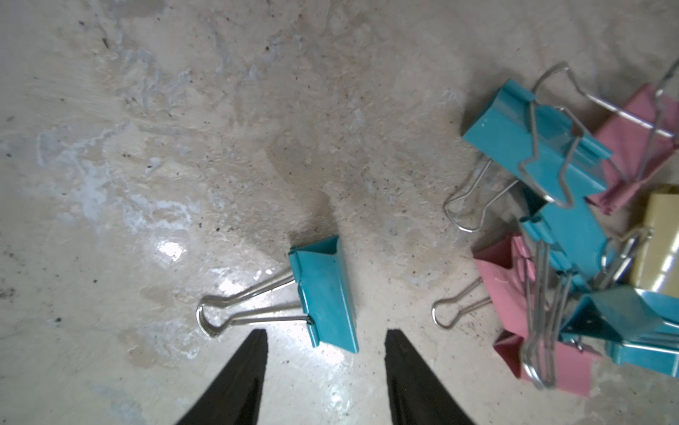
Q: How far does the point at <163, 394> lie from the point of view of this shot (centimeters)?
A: Roughly 12.9 cm
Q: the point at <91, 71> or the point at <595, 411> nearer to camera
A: The point at <91, 71>
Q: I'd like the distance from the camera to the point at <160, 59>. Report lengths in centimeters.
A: Roughly 9.2 cm
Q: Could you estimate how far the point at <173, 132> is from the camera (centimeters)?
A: Roughly 9.9 cm
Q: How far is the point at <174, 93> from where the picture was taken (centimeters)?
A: Roughly 9.6 cm
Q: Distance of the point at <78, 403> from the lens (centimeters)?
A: Roughly 12.5 cm
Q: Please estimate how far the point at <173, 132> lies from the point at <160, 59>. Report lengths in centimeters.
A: Roughly 2.6 cm
